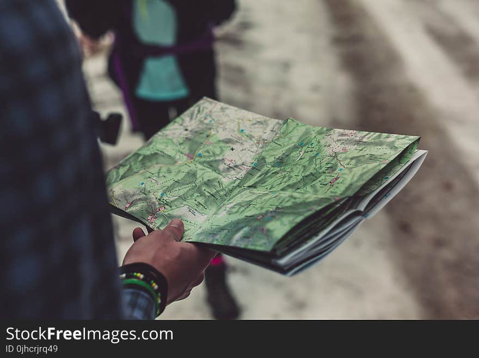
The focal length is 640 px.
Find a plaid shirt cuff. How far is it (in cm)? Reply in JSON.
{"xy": [137, 304], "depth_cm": 70.2}
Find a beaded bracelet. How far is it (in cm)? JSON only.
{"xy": [146, 282], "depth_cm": 73.2}
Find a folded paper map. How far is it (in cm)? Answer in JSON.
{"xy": [261, 183], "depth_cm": 85.8}
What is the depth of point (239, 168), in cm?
91.4
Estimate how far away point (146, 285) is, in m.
0.728
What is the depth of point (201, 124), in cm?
101.1
